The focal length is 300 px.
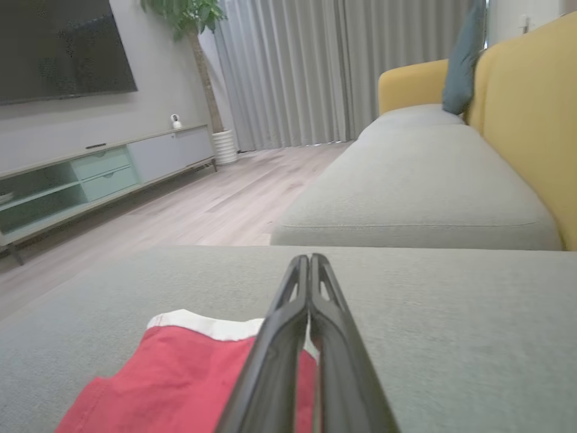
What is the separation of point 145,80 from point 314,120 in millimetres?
1902

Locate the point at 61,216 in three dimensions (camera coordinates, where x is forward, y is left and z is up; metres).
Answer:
(1.945, 1.440, 0.000)

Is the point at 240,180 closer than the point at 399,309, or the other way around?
the point at 399,309

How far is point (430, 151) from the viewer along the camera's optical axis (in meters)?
0.88

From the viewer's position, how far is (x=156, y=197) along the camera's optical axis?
2681mm

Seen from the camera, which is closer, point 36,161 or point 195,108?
point 36,161

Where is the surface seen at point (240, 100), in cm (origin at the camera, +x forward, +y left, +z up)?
(413.6, 63.2, 154.9)

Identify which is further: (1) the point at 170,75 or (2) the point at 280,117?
(2) the point at 280,117

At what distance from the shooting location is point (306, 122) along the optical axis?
389.7 centimetres

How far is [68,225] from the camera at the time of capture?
2294 millimetres

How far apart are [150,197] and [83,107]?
2.692ft

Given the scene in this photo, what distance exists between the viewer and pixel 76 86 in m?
2.30

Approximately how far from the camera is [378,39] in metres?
3.26

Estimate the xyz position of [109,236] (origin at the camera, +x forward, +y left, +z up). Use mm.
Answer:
(1933, 1136, -130)

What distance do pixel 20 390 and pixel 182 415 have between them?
8.71 inches

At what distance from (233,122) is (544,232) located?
421.2 centimetres

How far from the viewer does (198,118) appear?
352.8cm

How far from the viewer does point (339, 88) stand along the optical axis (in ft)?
11.65

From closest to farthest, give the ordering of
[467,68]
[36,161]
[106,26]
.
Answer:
[467,68], [36,161], [106,26]

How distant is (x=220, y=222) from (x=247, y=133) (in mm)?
2774

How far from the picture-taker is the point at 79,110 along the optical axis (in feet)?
7.70

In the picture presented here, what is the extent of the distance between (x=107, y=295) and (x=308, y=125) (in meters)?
3.74

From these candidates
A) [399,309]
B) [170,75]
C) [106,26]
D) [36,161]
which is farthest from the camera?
[170,75]
